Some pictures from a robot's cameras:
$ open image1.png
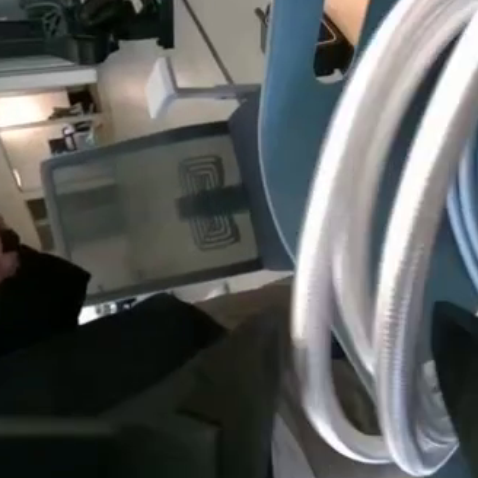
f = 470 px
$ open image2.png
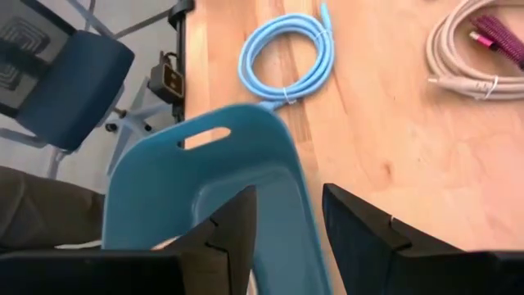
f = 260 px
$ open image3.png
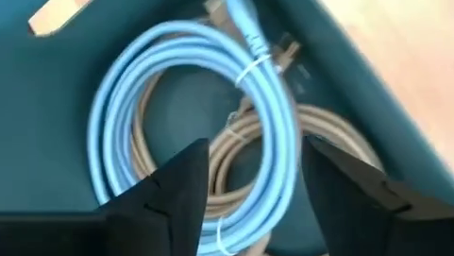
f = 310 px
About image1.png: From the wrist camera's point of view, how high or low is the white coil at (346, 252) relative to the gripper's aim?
A correction of 1.7 cm up.
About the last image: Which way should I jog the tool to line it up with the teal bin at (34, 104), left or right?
left
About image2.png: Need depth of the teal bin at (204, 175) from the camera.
Looks like 33.6 cm.
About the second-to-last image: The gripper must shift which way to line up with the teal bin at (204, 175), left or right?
My answer: left.
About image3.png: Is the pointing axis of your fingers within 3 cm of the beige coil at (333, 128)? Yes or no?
no
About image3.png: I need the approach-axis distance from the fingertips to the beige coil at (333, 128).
7.4 cm in the pointing direction.
